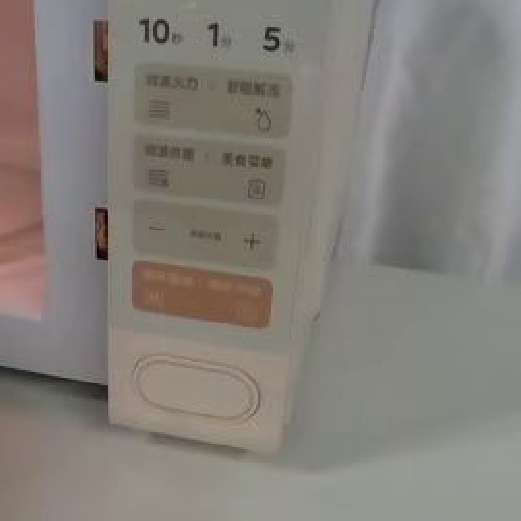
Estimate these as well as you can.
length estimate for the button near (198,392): 2.3 inches
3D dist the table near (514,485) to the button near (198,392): 6.1 inches
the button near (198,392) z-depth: 13.4 inches
